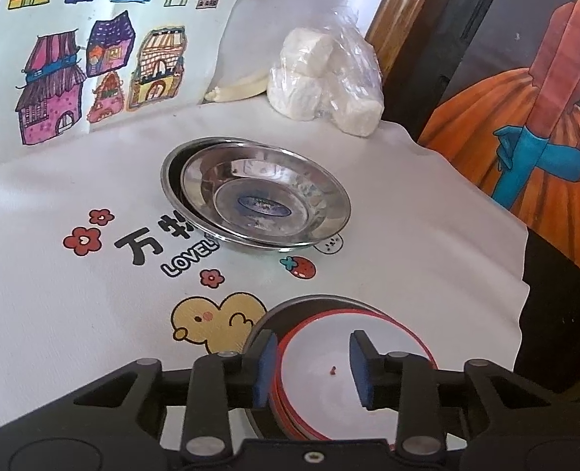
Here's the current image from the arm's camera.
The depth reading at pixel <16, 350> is 6.7 inches.
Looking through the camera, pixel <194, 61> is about 16.9 inches away.
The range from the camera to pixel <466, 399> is 3.2 inches.
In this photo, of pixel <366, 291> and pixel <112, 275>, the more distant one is pixel <366, 291>.
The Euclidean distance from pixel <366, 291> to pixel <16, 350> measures 11.1 inches.
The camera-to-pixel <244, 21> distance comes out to 17.9 inches.
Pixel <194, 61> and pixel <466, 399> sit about 18.6 inches from each other.
